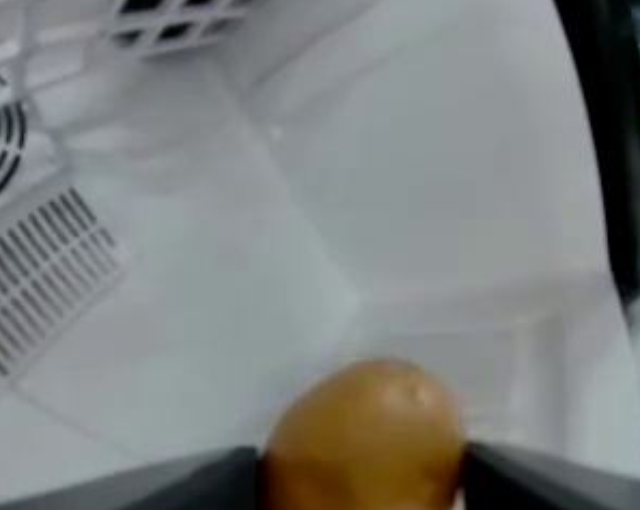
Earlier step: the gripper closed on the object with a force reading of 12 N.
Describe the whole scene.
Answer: A gripper with dark fingers holds a rounded golden-brown object at the bottom of the view. Behind it is a smooth white interior with slotted vents on the left and a white grid at the top left. A dark edge runs along the right side, and the picture is somewhat blurry.
Figure out whether the spot at x=386, y=405 or the spot at x=173, y=235 is nearer the camera.
Answer: The spot at x=386, y=405.
How far from the camera would you say the spot at x=432, y=7 is?
Answer: About 143 mm.
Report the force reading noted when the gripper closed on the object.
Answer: 12 N
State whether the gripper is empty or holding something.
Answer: The gripper is holding something between its dark fingers.
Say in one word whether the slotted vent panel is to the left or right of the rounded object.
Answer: Left
i need the depth for the golden-brown egg-shaped food at x=358, y=470
Answer: About 66 mm.
